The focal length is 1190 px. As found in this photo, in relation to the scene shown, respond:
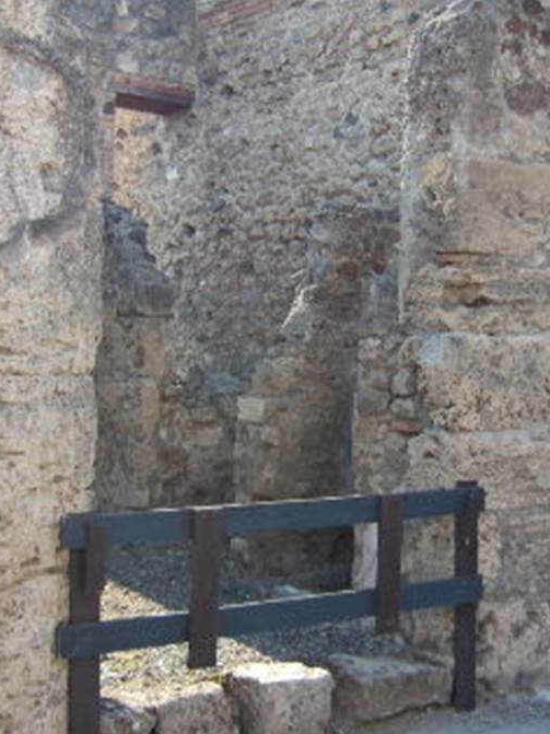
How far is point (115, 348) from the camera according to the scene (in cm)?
808

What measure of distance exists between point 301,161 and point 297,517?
6755mm

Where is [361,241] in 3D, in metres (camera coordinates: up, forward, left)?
(0.78, 7.32, -0.53)

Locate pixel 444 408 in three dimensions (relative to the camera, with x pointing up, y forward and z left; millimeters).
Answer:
(-164, 4741, -671)

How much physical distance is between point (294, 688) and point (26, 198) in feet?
6.34

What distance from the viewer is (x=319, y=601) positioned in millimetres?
4160

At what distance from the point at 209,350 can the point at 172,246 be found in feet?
4.50

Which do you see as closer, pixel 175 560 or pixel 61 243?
pixel 61 243

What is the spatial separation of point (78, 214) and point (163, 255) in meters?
8.26

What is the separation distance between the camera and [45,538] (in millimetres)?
3546

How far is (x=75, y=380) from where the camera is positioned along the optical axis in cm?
363

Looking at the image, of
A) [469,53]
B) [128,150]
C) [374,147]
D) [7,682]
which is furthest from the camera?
[128,150]

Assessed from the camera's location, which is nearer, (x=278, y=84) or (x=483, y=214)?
(x=483, y=214)

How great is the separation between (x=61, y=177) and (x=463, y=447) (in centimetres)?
201

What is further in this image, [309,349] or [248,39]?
[248,39]

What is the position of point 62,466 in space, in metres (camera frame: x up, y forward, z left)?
(-0.30, 3.59, 0.64)

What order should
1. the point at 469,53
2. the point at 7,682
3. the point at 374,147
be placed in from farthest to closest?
the point at 374,147 > the point at 469,53 > the point at 7,682

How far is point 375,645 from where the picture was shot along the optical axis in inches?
197

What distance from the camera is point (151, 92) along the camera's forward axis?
11.3 m

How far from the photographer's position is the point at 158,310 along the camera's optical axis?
820cm

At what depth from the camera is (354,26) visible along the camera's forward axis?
9900 mm

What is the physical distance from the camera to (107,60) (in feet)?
35.6

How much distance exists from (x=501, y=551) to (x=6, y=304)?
2337 mm
